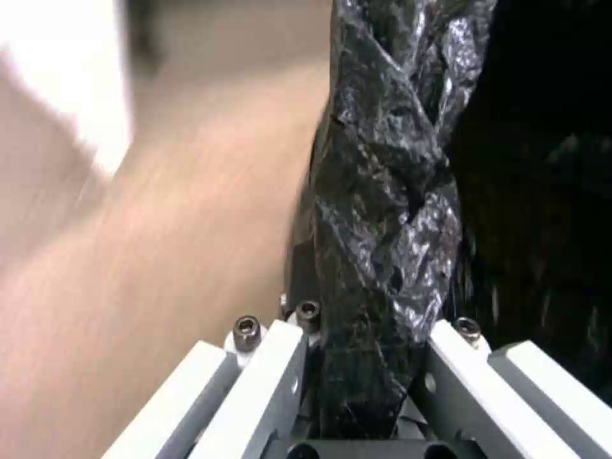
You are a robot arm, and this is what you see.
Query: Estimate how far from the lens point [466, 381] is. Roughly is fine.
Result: 67 mm, roughly.
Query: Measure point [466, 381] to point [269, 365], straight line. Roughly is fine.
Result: Just about 44 mm.
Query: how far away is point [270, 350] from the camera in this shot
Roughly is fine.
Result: I'd estimate 77 mm.
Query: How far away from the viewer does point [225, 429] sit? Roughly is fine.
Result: That's 60 mm.
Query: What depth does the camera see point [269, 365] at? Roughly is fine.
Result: Around 73 mm.
